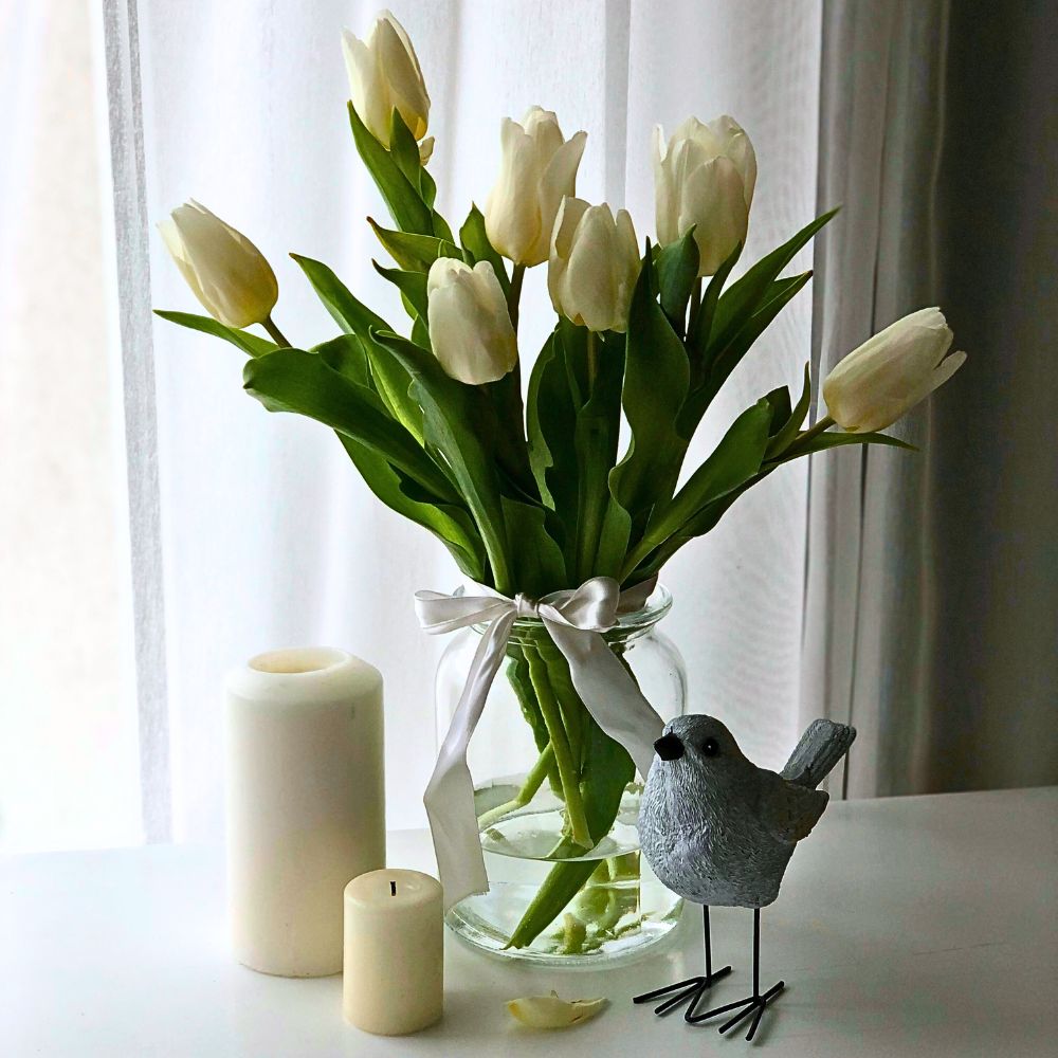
The white pillar candle at pixel 301,803 width?
A: 0.6 inches B: 2.7 inches C: 1.3 inches
B: 2.7 inches
The small white votive candle at pixel 393,952 width?
A: 2.4 inches B: 1.6 inches
B: 1.6 inches
how long is the thing, the white pillar candle at pixel 301,803
A: 3.1 inches B: 5.7 inches
B: 5.7 inches
Work out how far the white pillar candle at pixel 301,803 is from the camera's viewpoint.
A: 35.1 inches B: 62.9 inches
A: 35.1 inches
From this vantage point, how far off is the white satin ribbon at pixel 485,666?
A: 34.8 inches B: 24.4 inches
A: 34.8 inches
The length of the small white votive candle at pixel 393,952 is what?
A: 1.9 inches B: 1.3 inches C: 2.7 inches
C: 2.7 inches
In the real world, how long is the clear glass jar vase at pixel 560,801?
A: 6.2 inches B: 3.3 inches
A: 6.2 inches
